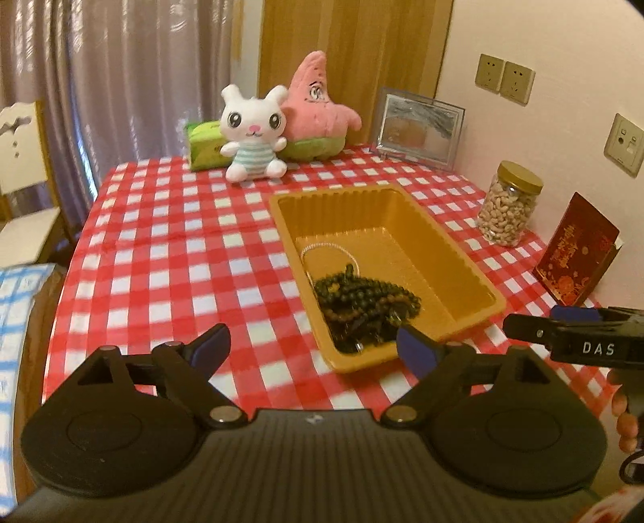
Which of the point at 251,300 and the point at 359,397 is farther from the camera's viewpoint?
the point at 251,300

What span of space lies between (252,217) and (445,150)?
1.671 ft

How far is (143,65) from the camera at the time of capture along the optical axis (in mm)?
1023

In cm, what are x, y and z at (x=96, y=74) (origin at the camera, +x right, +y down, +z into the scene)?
(-103.3, -85.6, 94.2)

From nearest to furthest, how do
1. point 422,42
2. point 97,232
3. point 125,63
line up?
point 97,232 → point 422,42 → point 125,63

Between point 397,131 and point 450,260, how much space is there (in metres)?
0.45

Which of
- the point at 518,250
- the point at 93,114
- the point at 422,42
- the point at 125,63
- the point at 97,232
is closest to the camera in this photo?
the point at 97,232

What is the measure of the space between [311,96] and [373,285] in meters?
0.45

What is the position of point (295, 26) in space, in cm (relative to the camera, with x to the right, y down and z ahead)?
(-4.2, -49.7, 51.4)

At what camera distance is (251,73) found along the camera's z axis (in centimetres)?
63.5

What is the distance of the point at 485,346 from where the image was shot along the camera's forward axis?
31.4cm

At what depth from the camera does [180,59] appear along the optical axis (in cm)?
107.9

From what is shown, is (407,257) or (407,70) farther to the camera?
(407,70)

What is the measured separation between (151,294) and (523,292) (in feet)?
1.75

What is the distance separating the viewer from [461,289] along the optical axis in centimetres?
33.2

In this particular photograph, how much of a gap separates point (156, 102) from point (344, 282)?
1405 millimetres

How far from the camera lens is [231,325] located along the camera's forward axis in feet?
1.02

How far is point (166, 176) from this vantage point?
1.785 ft

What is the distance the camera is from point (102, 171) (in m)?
1.25

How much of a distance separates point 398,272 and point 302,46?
0.53 metres

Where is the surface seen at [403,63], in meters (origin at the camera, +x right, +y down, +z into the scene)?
(0.231, -0.498, 0.642)

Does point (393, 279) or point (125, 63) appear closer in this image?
point (393, 279)

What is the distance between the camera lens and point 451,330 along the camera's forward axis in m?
0.25
